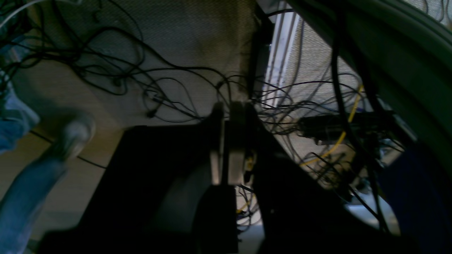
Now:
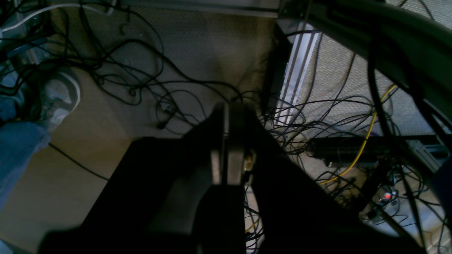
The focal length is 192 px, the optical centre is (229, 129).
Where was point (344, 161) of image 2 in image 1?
[333, 139]
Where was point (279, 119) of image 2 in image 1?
[267, 102]
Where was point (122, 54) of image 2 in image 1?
[99, 44]
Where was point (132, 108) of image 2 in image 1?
[120, 98]
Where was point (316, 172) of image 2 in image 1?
[307, 150]
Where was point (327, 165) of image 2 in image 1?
[316, 143]
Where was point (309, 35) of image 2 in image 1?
[291, 13]
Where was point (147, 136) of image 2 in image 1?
[138, 125]
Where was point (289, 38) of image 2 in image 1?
[271, 18]
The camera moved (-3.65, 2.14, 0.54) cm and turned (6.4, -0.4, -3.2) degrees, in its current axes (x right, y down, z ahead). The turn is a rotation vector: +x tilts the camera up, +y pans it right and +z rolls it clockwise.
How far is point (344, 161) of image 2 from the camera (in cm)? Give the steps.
Match in image 1: (333, 139)
Lens distortion: small
Corrected for the turn = (333, 139) rotated by (-6.4, 0.4, 3.2) degrees = (335, 167)
Disparity in x = 335 − 344 = -9 px, too small to triangulate
Depth by eye ≈ 78.3 cm
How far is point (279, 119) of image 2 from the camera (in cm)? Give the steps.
Match in image 1: (267, 102)
Lens distortion: small
Corrected for the turn = (267, 102) rotated by (-6.4, 0.4, 3.2) degrees = (269, 126)
Disparity in x = 269 − 279 = -10 px
Pixels from centre = 269 − 229 = 40 px
Depth = (focal length × move right − pixels from centre × move ahead) / disparity = (192 × (-3.65) − 40 × 0.54) / (-10) = (-700.8 − 21.6) / (-10) = -722.4 / (-10) = 72.2 cm
